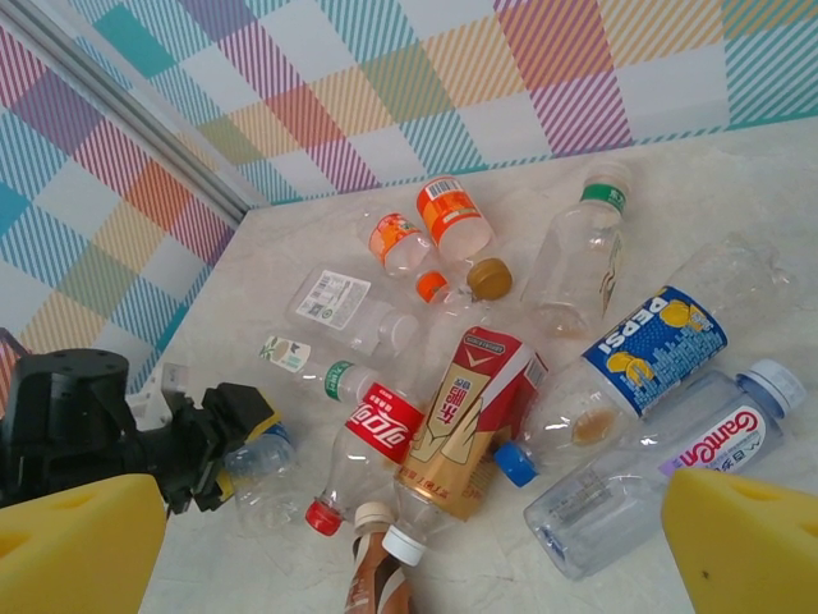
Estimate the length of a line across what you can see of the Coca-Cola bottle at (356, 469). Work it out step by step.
Actual size ≈ 13.3 cm
Endpoints: (319, 532), (402, 393)
Size in pixels = √((402 − 319)² + (532 − 393)²) = 162 px
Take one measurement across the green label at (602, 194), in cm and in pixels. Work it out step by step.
Actual size ≈ 3.6 cm
Endpoints: (585, 189), (625, 201)
Size in pixels = √((625 − 585)² + (201 − 189)²) = 42 px
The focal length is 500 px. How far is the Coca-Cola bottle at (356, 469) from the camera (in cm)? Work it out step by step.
Depth = focal length × actual size ÷ size in pixels = 500 × 13.3 ÷ 162 = 41.0 cm
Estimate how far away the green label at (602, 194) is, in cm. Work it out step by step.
Depth = focal length × actual size ÷ size in pixels = 500 × 3.6 ÷ 42 = 42.9 cm
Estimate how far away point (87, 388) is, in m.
0.34
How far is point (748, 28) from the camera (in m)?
0.40
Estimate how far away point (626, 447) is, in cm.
31.8
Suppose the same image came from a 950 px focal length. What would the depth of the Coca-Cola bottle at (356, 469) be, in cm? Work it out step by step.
Depth = focal length × actual size ÷ size in pixels = 950 × 13.3 ÷ 162 = 78.0 cm
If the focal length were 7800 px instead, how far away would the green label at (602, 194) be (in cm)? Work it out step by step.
Depth = focal length × actual size ÷ size in pixels = 7800 × 3.6 ÷ 42 = 668.6 cm
